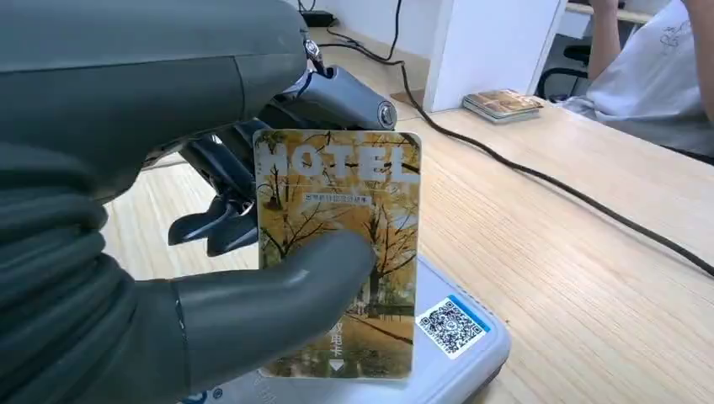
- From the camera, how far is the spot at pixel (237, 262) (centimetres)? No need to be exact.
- Looks like 22 centimetres.
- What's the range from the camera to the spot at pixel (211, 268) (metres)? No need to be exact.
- The spot at pixel (211, 268) sits about 0.21 metres away.
